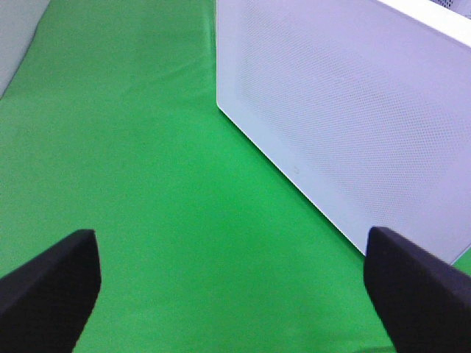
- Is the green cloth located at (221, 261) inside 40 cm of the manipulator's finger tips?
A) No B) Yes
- B
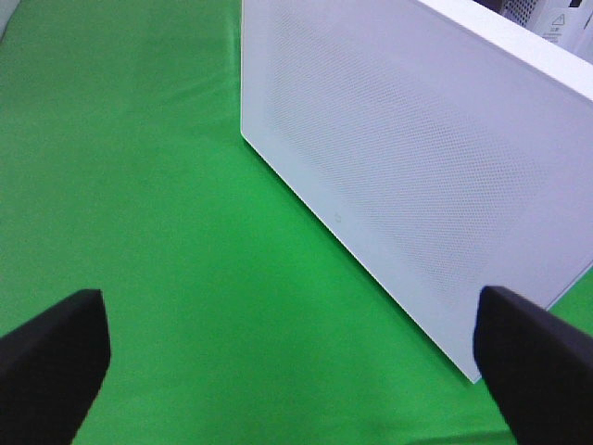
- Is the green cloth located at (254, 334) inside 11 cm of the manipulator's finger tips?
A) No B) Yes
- A
